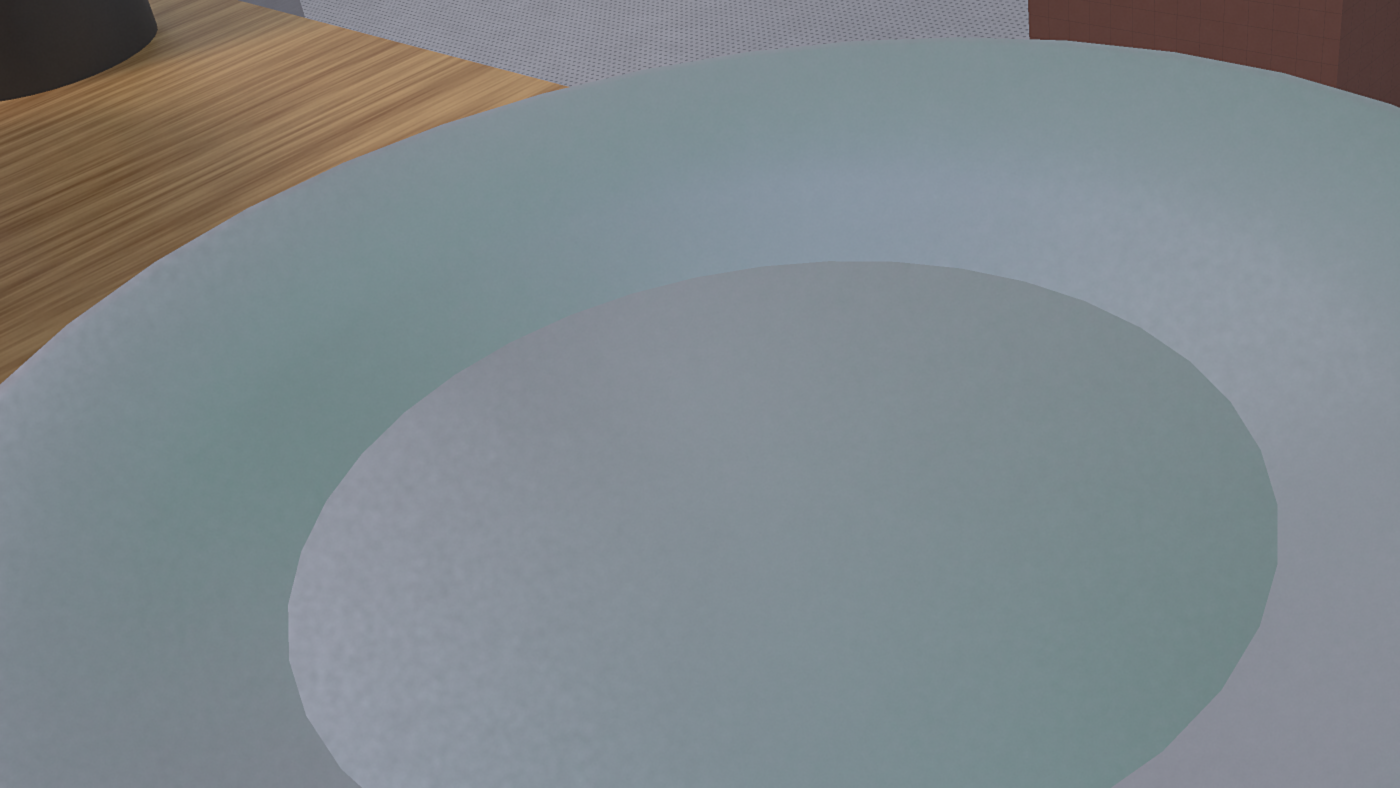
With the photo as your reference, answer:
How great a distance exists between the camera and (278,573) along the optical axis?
0.654ft

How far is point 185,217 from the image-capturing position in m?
0.31

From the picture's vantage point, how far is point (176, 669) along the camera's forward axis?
18.1 centimetres

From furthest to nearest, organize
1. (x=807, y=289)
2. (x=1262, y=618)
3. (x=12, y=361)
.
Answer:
(x=12, y=361) → (x=807, y=289) → (x=1262, y=618)

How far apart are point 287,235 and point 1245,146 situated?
14.8 cm

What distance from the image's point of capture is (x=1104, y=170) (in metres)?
0.24

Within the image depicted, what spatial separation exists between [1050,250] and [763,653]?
0.09 metres

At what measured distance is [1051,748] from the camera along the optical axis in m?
0.16

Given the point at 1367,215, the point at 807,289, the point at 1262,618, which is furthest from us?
the point at 807,289

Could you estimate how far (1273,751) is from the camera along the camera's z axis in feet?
0.48

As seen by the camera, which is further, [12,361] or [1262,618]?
[12,361]

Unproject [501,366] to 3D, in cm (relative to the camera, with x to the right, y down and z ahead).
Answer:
(-3.0, -0.4, 23.5)

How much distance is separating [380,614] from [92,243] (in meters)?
0.15

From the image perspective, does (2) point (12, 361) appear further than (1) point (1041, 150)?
Yes

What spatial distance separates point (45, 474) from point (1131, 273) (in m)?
0.15

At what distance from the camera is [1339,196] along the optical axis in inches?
8.44

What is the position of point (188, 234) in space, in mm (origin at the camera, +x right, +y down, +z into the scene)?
(-99, -31, 302)

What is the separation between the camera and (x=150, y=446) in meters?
0.21

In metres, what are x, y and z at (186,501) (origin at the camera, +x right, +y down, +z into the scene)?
(-0.068, 0.014, 0.207)

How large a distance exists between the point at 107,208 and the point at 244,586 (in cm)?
15.1

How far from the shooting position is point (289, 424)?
0.730ft

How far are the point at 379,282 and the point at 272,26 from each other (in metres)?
0.18

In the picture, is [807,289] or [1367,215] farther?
[807,289]
